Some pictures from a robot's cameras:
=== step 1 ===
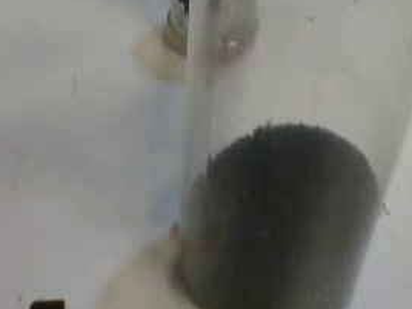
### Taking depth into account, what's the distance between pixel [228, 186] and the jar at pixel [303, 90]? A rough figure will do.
5 cm

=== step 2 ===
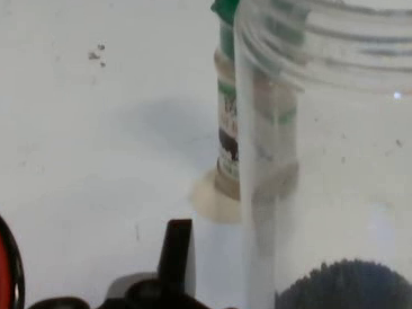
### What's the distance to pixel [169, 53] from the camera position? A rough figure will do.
43 cm

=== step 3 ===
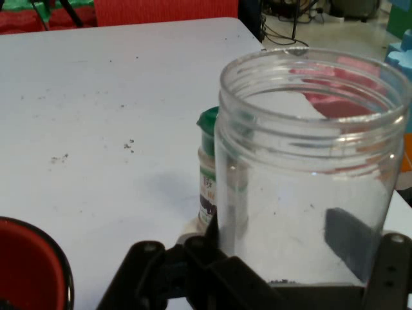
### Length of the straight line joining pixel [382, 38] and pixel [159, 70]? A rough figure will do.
204 cm

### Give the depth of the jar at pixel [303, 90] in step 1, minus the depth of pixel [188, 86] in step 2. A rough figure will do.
-17 cm

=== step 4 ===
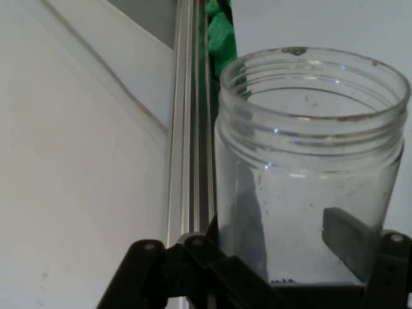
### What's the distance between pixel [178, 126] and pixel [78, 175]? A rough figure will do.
20 cm

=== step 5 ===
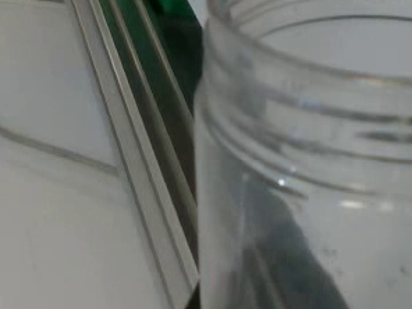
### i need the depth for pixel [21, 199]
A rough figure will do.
68 cm

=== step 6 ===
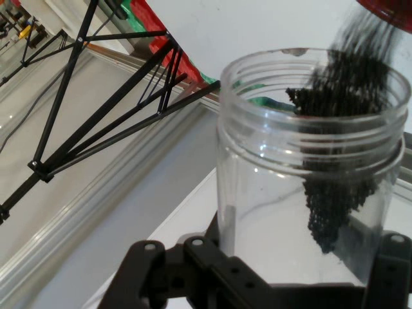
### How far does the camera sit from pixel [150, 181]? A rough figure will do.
108 cm

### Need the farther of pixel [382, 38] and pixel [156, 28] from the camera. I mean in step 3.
pixel [382, 38]

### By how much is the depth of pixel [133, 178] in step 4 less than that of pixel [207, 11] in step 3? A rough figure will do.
20 cm

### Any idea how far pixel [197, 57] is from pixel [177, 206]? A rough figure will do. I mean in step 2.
13 cm

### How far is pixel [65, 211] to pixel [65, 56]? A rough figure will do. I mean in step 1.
9 cm

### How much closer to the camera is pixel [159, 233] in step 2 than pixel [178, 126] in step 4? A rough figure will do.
35 cm

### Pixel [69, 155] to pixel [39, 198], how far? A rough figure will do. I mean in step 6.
69 cm

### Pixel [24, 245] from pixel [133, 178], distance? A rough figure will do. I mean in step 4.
20 cm

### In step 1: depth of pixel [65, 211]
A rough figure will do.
35 cm

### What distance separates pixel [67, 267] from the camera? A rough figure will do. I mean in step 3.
22 cm

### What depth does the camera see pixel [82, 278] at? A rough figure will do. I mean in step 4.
48 cm

